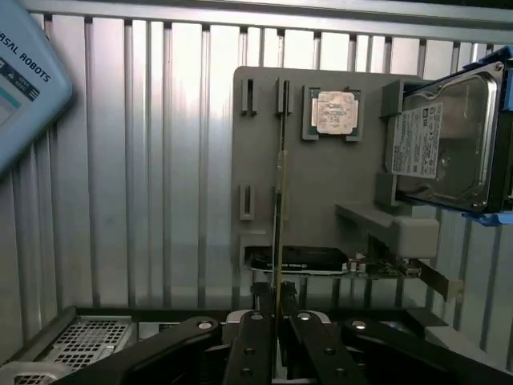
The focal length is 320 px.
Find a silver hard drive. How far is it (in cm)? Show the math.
Pixel: (441, 147)
Edges: (434, 203), (448, 78)
Apparent size = √((448 − 434)² + (203 − 78)²) = 126 px
True size ≈ 10.0 cm
Distance = focal length × true size / apparent size = 320 × 10.0 / 126 = 25.4 cm
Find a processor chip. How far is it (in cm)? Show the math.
Pixel: (337, 107)
Edges: (335, 91), (335, 134)
Apparent size = 134 − 91 = 43 px
True size ≈ 4.3 cm
Distance = focal length × true size / apparent size = 320 × 4.3 / 43 = 32.0 cm
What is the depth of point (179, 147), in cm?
33.8
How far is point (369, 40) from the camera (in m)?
0.342
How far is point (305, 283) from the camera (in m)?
0.368
